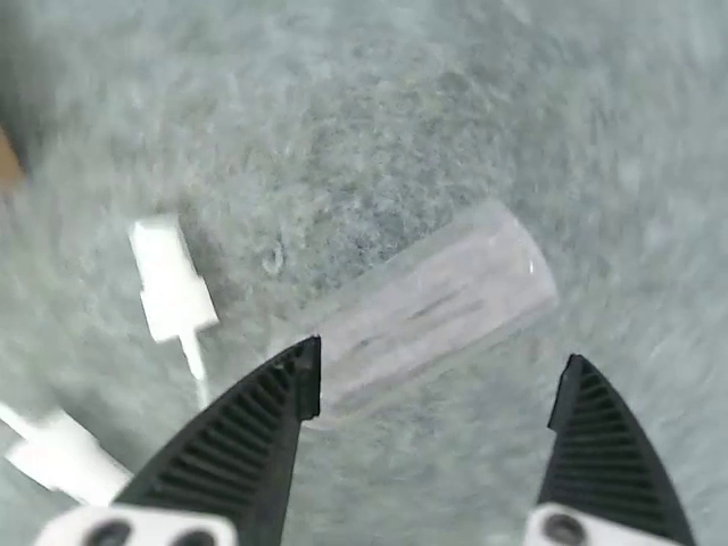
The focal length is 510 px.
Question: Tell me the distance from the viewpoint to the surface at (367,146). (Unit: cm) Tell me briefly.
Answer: The camera is 19.1cm from the surface at (367,146).

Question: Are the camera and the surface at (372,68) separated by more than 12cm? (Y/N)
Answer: Y.

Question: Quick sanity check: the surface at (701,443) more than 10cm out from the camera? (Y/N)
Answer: Y.

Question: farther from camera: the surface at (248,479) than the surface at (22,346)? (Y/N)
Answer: N.

